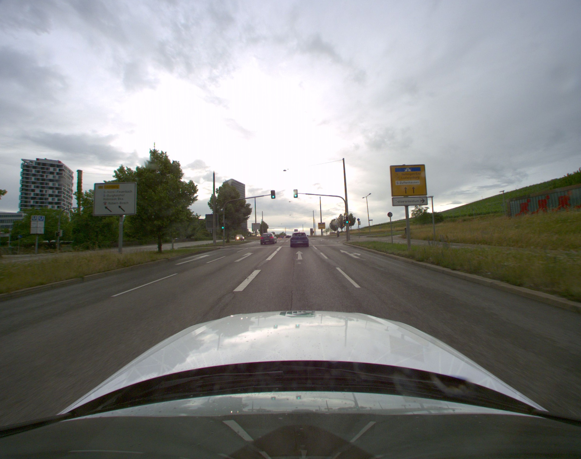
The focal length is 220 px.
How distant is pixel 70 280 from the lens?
25.6 ft

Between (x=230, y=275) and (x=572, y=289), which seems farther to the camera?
(x=230, y=275)

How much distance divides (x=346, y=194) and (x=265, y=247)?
16160 mm

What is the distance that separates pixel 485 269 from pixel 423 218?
56.6 meters

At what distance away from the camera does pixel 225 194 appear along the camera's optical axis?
1333 inches

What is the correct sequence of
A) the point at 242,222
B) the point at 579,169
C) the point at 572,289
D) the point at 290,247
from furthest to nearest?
the point at 579,169, the point at 242,222, the point at 290,247, the point at 572,289

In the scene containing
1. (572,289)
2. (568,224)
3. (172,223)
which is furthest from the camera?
(172,223)

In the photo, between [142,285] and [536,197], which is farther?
[536,197]

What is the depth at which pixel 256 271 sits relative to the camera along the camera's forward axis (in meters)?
8.37

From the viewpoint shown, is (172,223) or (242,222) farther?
(242,222)

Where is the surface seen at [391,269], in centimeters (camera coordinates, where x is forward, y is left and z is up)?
(801, -356, -151)

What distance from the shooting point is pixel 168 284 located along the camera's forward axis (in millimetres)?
6771

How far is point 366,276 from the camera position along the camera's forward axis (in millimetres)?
7040

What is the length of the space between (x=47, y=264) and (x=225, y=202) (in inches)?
1009

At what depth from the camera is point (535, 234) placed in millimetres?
12076

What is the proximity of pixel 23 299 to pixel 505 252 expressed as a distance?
47.5ft

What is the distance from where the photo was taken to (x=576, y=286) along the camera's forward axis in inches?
167

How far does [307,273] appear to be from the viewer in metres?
7.59

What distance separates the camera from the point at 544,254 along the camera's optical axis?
607 centimetres

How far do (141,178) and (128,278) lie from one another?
1234cm

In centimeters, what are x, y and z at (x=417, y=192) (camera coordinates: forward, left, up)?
(1234, -698, 201)

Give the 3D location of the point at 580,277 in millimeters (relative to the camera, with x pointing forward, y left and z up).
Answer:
(4512, -5937, -1012)

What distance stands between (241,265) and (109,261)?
6.34 meters
